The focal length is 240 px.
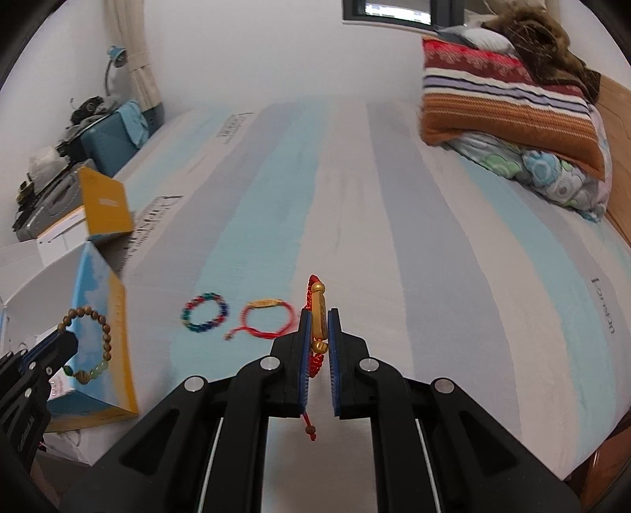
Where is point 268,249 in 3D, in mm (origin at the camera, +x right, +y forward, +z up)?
(-84, 376, 12)

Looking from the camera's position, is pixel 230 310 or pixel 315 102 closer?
pixel 230 310

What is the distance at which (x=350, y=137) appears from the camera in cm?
69.0

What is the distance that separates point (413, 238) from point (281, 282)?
0.23m

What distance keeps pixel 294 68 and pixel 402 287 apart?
3.401 ft

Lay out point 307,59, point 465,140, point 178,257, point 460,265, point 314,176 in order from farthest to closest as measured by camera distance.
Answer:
point 307,59 > point 465,140 > point 314,176 > point 178,257 > point 460,265

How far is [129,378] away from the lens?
218mm

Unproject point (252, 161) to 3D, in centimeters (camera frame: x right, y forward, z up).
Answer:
(-18.9, 60.8, 26.0)

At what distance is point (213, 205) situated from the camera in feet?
1.55

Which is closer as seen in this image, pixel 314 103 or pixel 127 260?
pixel 127 260

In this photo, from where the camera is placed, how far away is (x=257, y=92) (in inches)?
35.80

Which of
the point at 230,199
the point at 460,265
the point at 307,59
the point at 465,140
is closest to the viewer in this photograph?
the point at 460,265

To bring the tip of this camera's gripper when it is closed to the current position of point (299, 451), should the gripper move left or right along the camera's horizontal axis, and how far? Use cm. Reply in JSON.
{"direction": "left", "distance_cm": 2.3}

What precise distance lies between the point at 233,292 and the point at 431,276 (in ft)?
0.93

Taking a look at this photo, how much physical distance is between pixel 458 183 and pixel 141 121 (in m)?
1.35

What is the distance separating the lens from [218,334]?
0.27 metres

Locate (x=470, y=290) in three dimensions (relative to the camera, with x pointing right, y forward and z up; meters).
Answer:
(0.219, 0.307, -0.048)

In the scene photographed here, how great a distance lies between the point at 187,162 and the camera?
650 millimetres

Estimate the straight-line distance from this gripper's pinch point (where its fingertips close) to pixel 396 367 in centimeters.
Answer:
16.6

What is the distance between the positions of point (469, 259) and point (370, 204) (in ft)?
0.70

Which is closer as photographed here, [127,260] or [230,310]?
[230,310]

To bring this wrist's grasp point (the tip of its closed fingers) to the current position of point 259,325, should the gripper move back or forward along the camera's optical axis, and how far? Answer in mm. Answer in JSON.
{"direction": "forward", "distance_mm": 152}

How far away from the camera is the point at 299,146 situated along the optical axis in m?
0.66

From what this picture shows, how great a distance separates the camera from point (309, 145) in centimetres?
66.1

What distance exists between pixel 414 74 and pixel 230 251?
42.34 inches

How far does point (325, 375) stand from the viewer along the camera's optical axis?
0.791ft

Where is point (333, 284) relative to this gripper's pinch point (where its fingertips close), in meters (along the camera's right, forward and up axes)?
(0.015, 0.195, 0.000)
